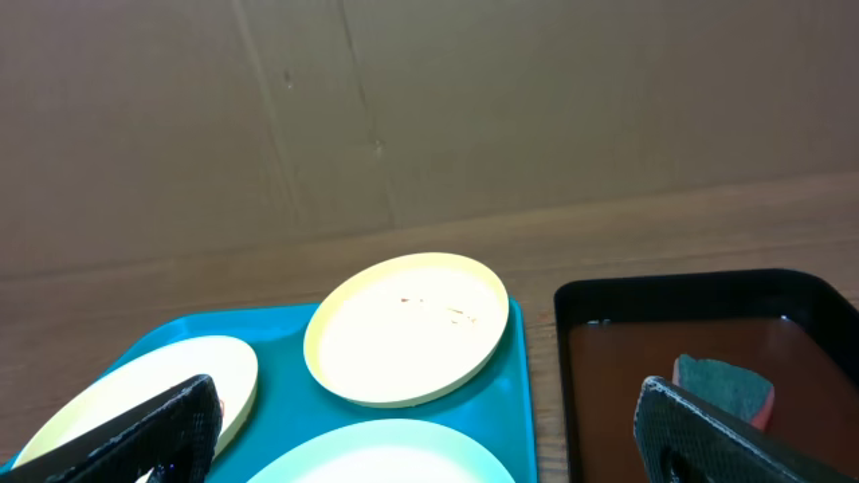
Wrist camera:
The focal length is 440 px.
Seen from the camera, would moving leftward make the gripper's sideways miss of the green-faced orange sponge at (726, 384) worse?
yes
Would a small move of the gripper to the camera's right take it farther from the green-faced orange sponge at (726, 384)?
no
